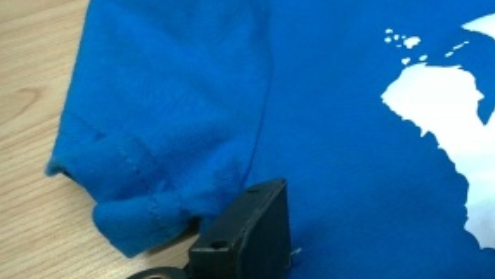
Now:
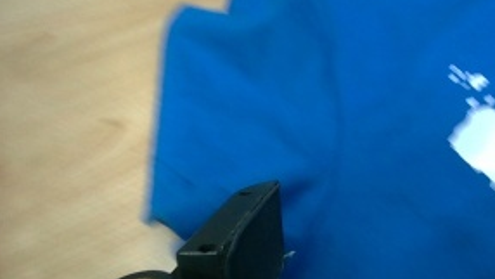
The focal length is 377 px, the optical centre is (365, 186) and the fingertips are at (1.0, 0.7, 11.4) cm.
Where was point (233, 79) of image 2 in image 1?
[160, 41]
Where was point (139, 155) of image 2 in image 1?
[56, 119]
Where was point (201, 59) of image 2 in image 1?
[127, 23]
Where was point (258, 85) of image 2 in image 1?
[186, 47]
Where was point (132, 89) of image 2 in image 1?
[55, 58]
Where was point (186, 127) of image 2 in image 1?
[103, 83]
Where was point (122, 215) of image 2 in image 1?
[30, 179]
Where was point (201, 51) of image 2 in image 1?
[128, 15]
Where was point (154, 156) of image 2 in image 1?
[64, 109]
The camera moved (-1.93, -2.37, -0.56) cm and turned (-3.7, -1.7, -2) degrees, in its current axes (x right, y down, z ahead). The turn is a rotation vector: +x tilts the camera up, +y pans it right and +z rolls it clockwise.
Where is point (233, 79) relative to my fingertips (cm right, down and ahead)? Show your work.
In image 1: (160, 41)
Lens distortion: small
Corrected for the turn = (160, 41) rotated by (3.7, 1.7, 2) degrees = (174, 8)
Parallax in y = 8 − 79 = -71 px
Pixels from centre = 8 − 186 = -178 px
Depth = (focal length × move down − pixels from centre × move ahead) / parallax = (377 × (-2.37) − (-178) × (-0.56)) / (-71) = (-893.49 − 99.68) / (-71) = -993.17 / (-71) = 14.0 cm
Right of the camera = (x − centre x) × depth / focal length = (233 − 365) × 14.0 / 377 = -4.9 cm
Down from the camera = (y − centre y) × depth / focal length = (79 − 186) × 14.0 / 377 = -4.0 cm
From the fingertips = (right, down, depth) − fingertips = (-4.9, -4.0, 14.0) − (1.0, 0.7, 11.4) = (-5.9, -4.7, 2.6) cm
Would closing now pinch that exact spot? no
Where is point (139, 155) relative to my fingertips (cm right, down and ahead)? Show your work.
In image 1: (56, 119)
Lens distortion: small
Corrected for the turn = (56, 119) rotated by (3.7, 1.7, 2) degrees = (73, 85)
Parallax in y = 85 − 155 = -70 px
Pixels from centre = 85 − 186 = -101 px
Depth = (focal length × move down − pixels from centre × move ahead) / parallax = (377 × (-2.37) − (-101) × (-0.56)) / (-70) = (-893.49 − 56.56) / (-70) = -950.05 / (-70) = 13.6 cm
Right of the camera = (x − centre x) × depth / focal length = (139 − 365) × 13.6 / 377 = -8.2 cm
Down from the camera = (y − centre y) × depth / focal length = (155 − 186) × 13.6 / 377 = -1.1 cm
From the fingertips = (right, down, depth) − fingertips = (-8.2, -1.1, 13.6) − (1.0, 0.7, 11.4) = (-9.2, -1.8, 2.2) cm
Would closing now pinch that exact spot? no
